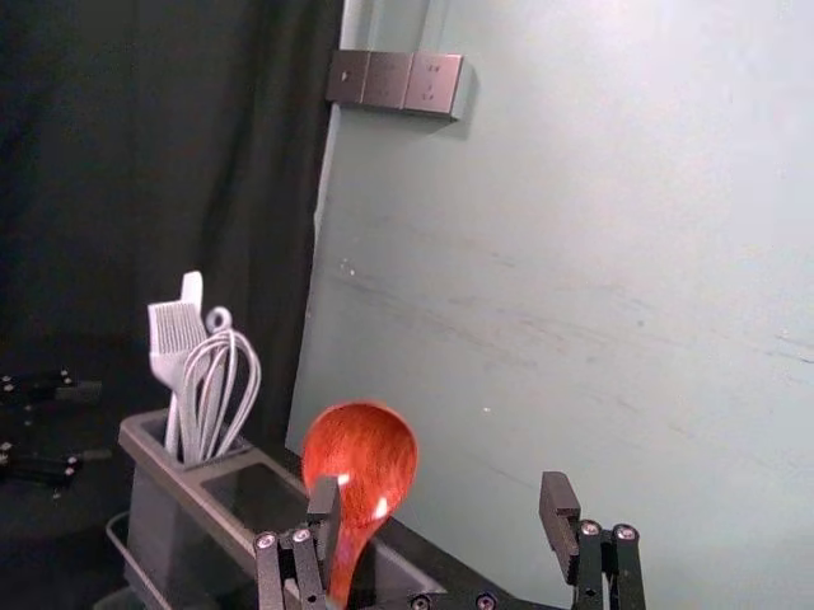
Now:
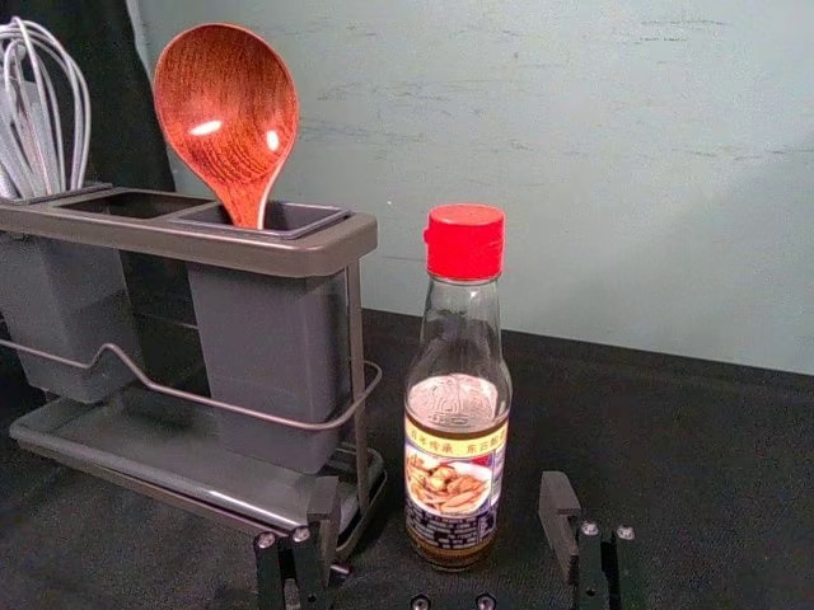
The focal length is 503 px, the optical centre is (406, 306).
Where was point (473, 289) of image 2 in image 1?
out of view
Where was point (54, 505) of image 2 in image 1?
out of view
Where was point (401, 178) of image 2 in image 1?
[503, 393]
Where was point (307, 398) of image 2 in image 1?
out of view
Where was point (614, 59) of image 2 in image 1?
[742, 359]
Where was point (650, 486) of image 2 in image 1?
out of view
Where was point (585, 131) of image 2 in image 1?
[698, 415]
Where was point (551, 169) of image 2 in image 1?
[654, 437]
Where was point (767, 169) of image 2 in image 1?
out of view
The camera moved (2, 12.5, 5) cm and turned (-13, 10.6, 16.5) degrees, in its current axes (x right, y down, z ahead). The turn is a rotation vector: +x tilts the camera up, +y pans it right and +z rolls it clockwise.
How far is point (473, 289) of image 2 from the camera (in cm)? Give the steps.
In image 1: out of view, so can't triangulate
Depth by eye ≈ 18.5 cm
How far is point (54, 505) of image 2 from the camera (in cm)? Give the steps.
In image 1: out of view, so can't triangulate
Depth by eye ≈ 27.3 cm
